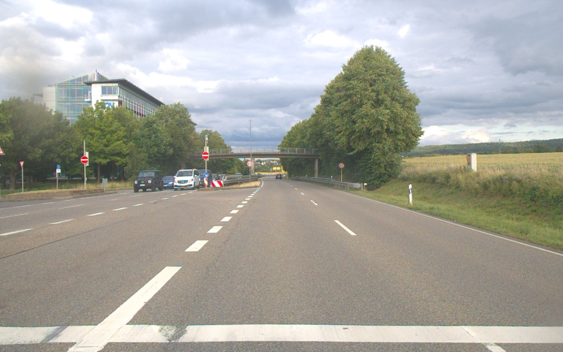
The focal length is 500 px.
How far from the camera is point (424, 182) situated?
3643cm

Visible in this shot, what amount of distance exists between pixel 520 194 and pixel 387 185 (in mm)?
23502

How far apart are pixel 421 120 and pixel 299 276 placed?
138 feet

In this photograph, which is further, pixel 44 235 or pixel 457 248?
pixel 44 235

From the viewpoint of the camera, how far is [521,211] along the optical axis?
19847mm

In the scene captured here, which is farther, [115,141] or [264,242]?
[115,141]

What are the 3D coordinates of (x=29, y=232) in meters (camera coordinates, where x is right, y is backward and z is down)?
(-6.66, -13.45, 1.42)

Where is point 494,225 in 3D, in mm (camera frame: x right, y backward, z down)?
(6176, -14571, 1384)

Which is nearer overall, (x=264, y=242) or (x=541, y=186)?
(x=264, y=242)

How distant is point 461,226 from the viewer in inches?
582

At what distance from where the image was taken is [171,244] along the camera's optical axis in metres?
10.8

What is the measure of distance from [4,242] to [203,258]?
536 cm

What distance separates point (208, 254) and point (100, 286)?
289 cm

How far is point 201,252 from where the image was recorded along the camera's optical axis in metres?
9.66

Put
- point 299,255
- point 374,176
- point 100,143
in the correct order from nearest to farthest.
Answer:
point 299,255 → point 374,176 → point 100,143

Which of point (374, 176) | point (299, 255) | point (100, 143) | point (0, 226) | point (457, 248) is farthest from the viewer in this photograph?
point (100, 143)

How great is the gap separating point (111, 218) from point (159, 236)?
5687 millimetres

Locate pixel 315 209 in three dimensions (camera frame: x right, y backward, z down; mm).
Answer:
(1450, -21318, 1350)

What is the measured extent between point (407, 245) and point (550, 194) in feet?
37.2

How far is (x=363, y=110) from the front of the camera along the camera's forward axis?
45.7m

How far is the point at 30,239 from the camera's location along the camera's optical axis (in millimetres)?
11793

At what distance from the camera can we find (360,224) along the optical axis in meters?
15.3

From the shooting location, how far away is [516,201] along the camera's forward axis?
69.8ft
